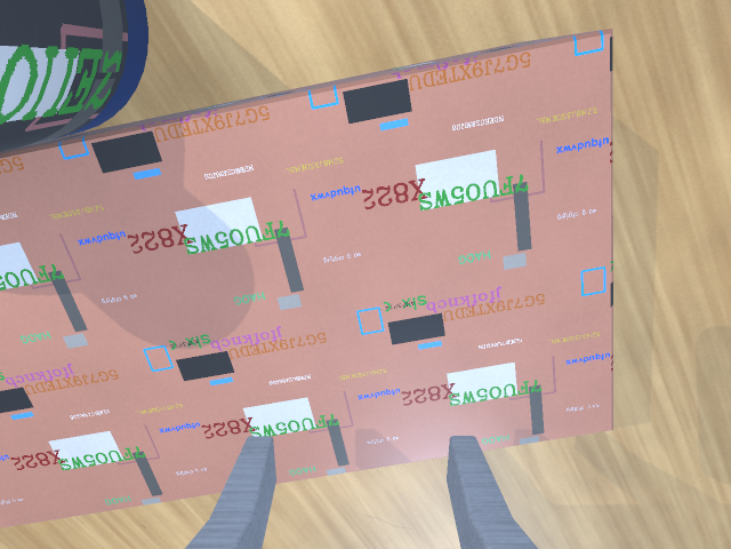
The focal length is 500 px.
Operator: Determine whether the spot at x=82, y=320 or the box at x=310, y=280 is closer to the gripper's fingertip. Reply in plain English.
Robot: The answer is the box.
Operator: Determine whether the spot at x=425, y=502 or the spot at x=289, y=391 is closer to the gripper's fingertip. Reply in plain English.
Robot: The answer is the spot at x=289, y=391.
